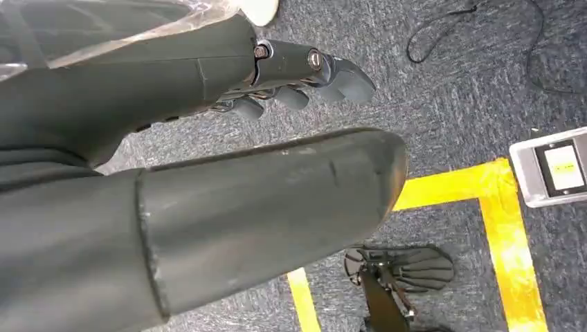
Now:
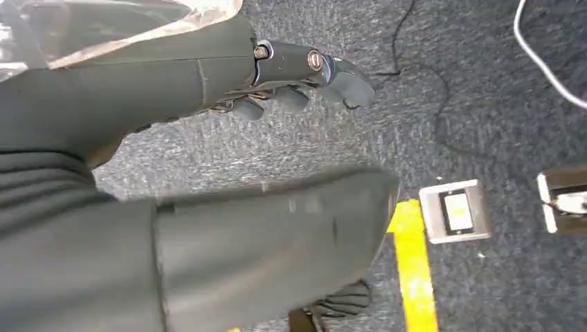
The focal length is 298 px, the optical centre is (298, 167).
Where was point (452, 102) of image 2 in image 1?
[549, 33]
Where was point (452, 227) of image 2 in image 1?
[556, 187]
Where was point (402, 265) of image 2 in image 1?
[492, 234]
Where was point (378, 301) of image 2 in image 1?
[464, 274]
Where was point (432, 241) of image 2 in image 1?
[529, 205]
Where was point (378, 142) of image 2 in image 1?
[453, 97]
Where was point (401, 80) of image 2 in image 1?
[478, 18]
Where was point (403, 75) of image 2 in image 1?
[479, 11]
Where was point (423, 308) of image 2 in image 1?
[521, 282]
